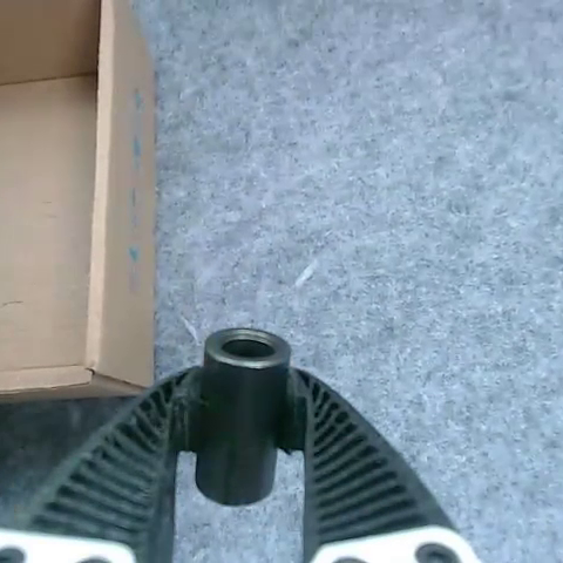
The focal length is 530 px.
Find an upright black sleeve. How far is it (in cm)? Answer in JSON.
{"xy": [241, 411], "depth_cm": 11.3}
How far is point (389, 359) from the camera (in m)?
0.203
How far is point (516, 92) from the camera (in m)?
0.231
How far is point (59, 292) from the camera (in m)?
0.223
